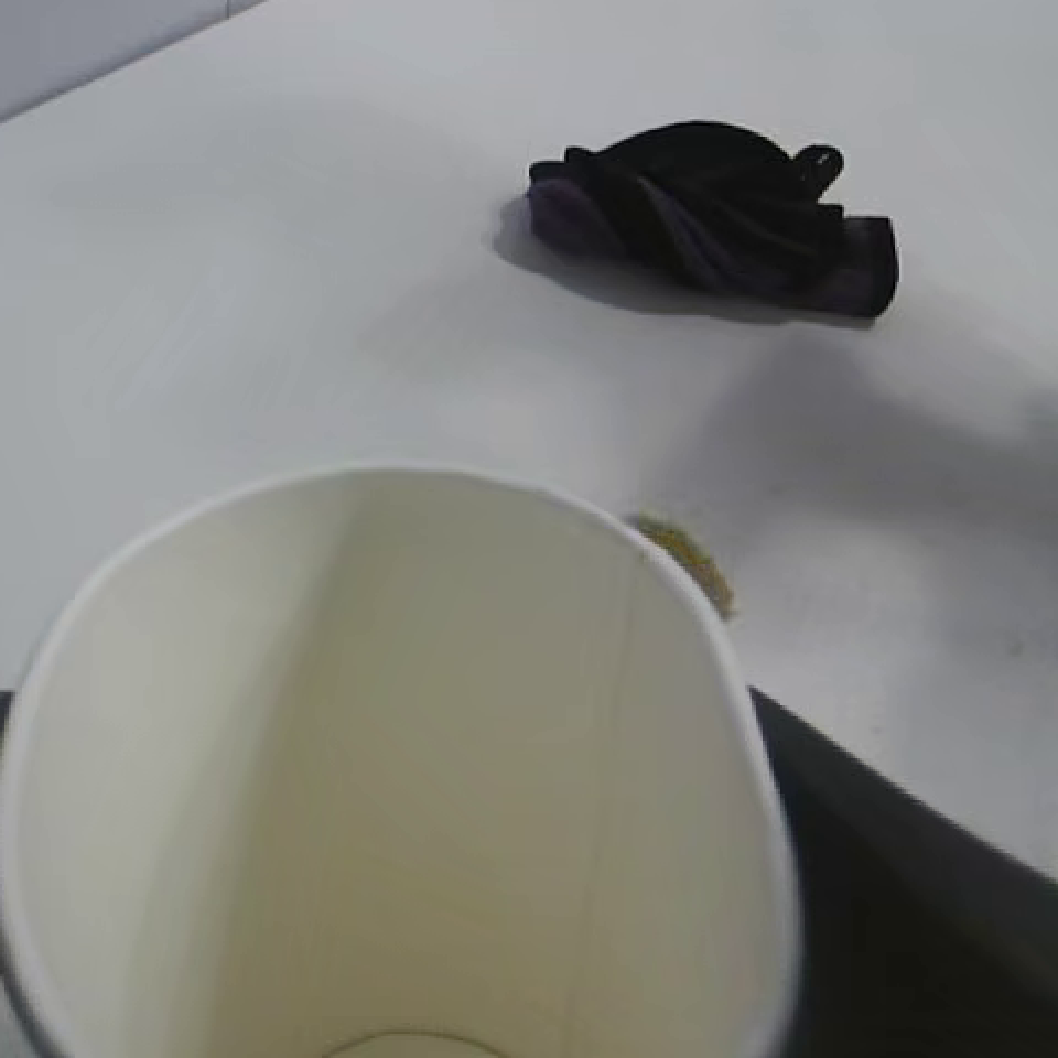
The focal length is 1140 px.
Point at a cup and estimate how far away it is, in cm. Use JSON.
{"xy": [384, 770], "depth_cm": 14.6}
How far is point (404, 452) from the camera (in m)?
0.352
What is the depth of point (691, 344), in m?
0.379
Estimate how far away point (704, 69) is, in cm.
49.6
